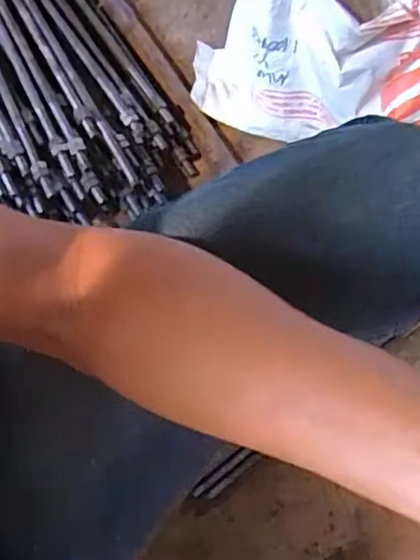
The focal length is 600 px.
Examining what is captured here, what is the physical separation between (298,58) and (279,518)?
0.533 metres

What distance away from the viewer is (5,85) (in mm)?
761

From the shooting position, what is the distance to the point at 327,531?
0.659 m

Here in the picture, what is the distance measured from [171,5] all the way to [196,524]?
0.732 m

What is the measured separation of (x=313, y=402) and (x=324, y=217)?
0.134 meters

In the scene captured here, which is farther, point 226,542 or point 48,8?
point 48,8

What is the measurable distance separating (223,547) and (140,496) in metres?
0.314

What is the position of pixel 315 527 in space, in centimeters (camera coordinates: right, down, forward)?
(12.0, 28.0, 66.2)

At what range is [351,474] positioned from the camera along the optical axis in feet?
0.810

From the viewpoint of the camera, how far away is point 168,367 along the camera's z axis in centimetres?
27.9

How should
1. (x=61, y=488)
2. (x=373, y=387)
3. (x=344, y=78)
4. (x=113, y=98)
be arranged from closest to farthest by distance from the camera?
(x=373, y=387) → (x=61, y=488) → (x=344, y=78) → (x=113, y=98)

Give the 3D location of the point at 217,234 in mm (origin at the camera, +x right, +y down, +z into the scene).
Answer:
(5, -27, 364)

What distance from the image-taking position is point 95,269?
0.965 ft

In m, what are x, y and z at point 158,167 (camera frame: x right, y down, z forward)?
(-0.066, -0.145, 0.787)

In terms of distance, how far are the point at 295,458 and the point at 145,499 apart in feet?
0.569

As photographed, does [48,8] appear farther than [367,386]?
Yes

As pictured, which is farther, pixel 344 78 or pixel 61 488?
pixel 344 78

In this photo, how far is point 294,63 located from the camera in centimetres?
71.3

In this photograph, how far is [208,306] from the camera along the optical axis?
279 mm

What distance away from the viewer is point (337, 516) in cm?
66.3

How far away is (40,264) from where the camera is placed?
0.280 m

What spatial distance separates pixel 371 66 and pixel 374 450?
1.797 ft

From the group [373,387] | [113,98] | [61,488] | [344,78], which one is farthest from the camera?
[113,98]
